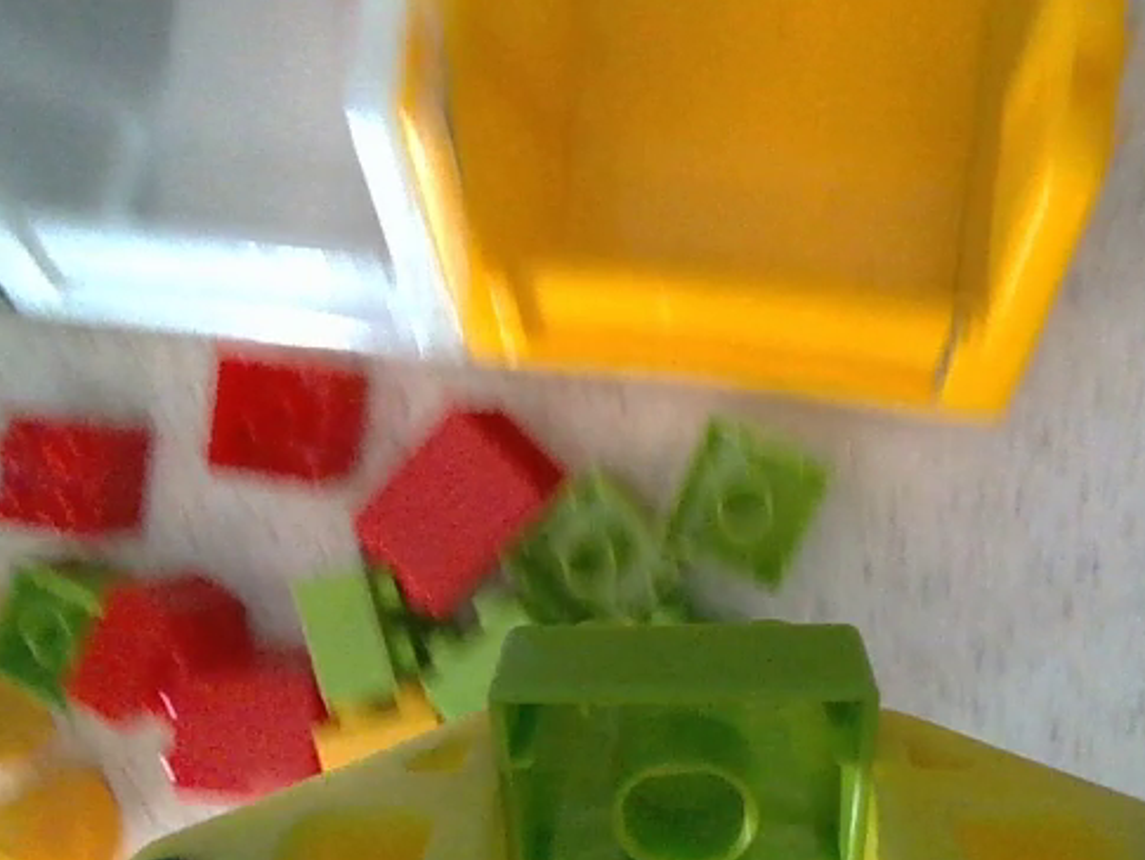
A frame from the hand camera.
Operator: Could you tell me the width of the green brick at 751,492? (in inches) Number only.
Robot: 1.1
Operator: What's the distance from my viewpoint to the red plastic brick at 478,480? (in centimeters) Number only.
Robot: 21.2
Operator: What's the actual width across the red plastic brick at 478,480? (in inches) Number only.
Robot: 1.2
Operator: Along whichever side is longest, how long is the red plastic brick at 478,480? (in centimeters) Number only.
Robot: 4.5
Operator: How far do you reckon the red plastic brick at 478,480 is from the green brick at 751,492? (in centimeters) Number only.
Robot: 6.3
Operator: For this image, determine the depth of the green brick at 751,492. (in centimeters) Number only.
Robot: 21.3
